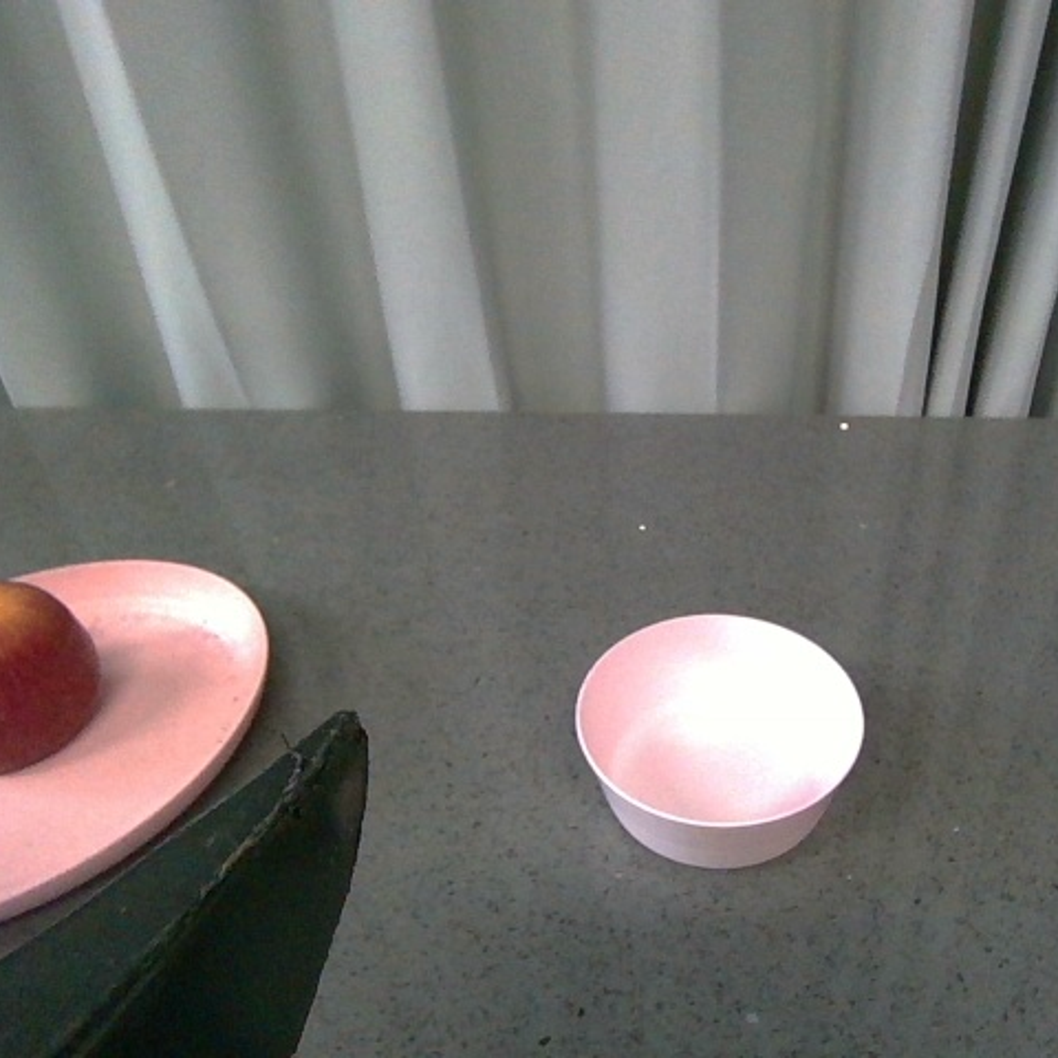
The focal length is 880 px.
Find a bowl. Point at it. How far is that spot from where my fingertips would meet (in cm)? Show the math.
Where the fingertips would meet: pixel (726, 737), depth ≈ 10.0 cm
Bowl: pixel (719, 737), depth ≈ 42.3 cm
Ahead = object depth − fingertip depth = 42.3 − 10.0 = 32.3 cm
Right of the fingertips ≈ 2.2 cm
Down from the fingertips ≈ 7.3 cm
Distance = √(ahead² + right² + down²) = √(32.3² + 2.2² + 7.3²) = 33.2 cm
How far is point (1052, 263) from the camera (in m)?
0.62
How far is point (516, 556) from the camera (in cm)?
55.4
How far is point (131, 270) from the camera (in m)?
0.69
